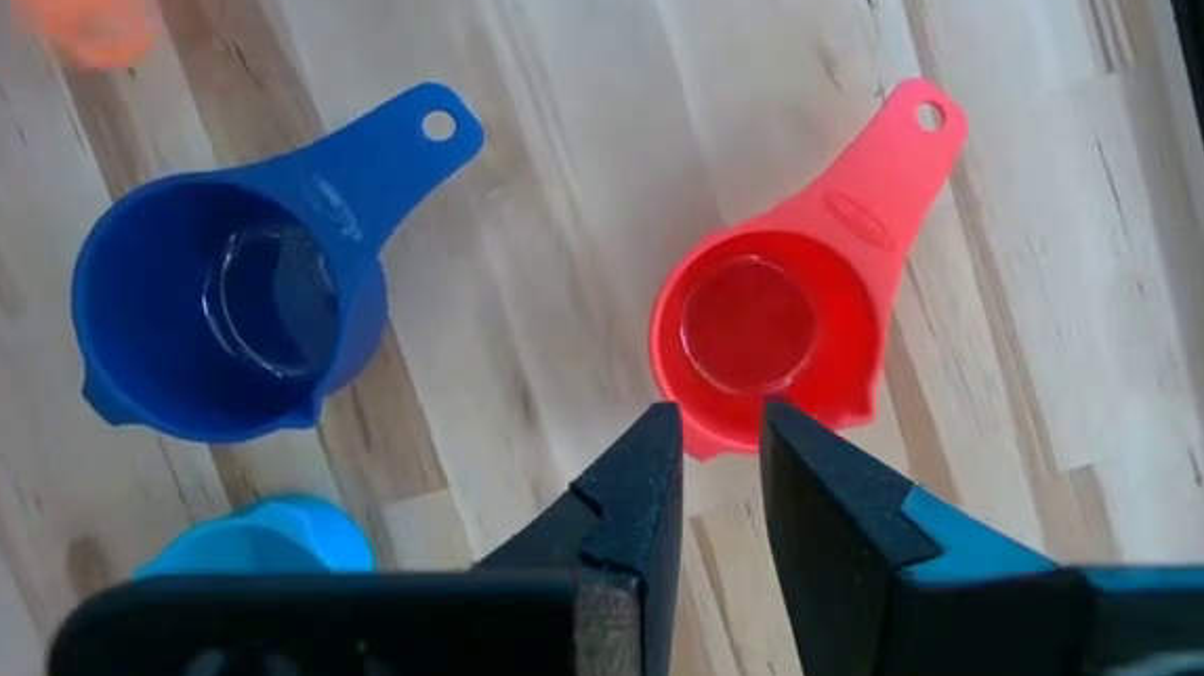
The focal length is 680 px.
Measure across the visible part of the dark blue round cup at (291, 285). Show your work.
Actual size ≈ 7.2 cm
Edge pixels: (249, 167), (329, 390)
Size in pixels = √((329 − 249)² + (390 − 167)²) = 237 px
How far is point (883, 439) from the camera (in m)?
0.27
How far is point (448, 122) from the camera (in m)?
0.22
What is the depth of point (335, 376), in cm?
22.2
